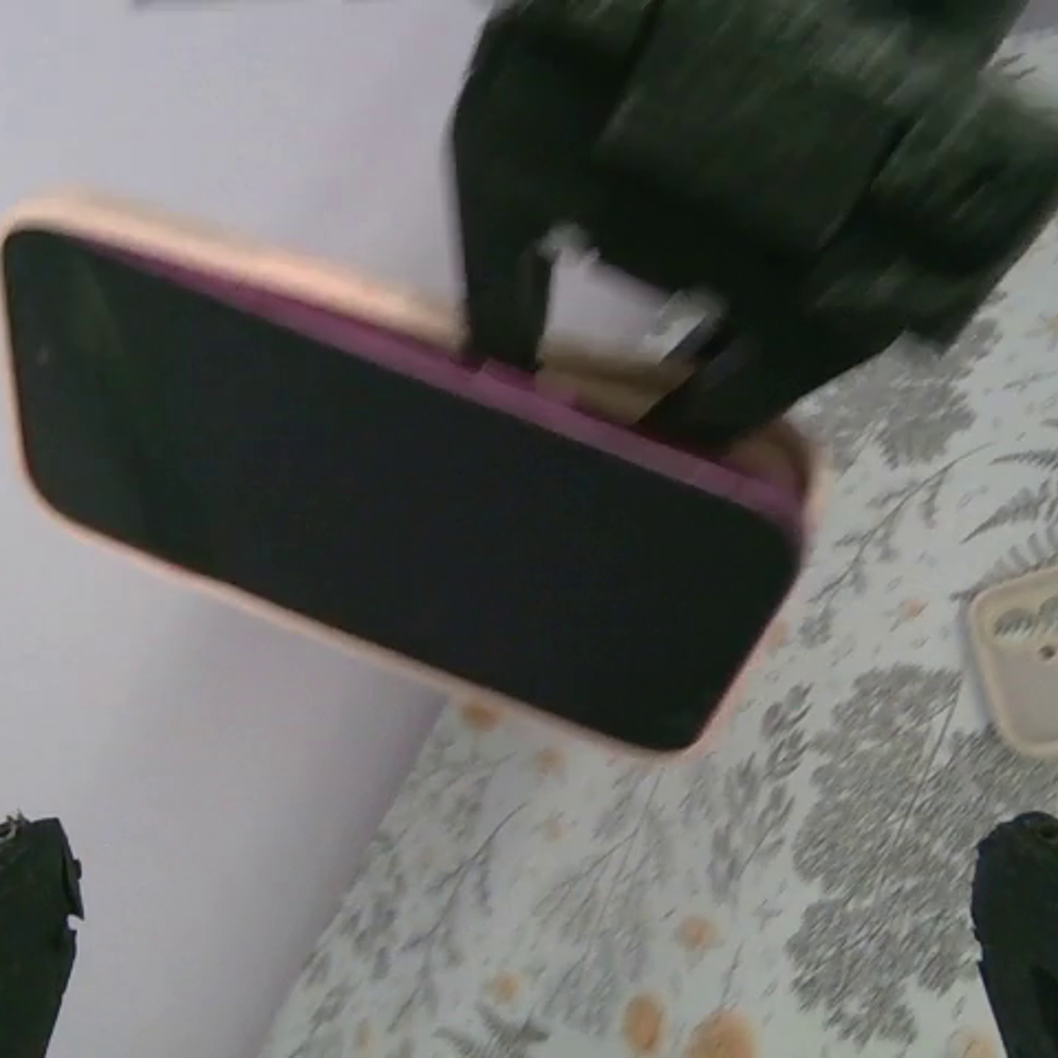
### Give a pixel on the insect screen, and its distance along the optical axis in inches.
insect screen not visible

